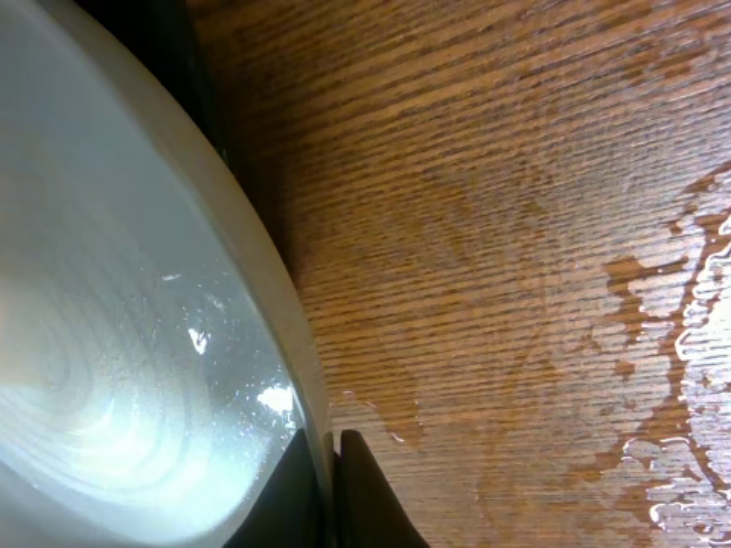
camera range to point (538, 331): 11.1 centimeters.
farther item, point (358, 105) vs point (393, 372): Point (393, 372).
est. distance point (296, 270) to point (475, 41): 6.0 centimeters.
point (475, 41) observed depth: 8.7 centimeters.
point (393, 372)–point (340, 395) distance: 1.7 centimeters.
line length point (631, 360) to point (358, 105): 7.9 centimeters.
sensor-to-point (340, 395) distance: 13.0 centimeters.
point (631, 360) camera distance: 11.1 centimeters.
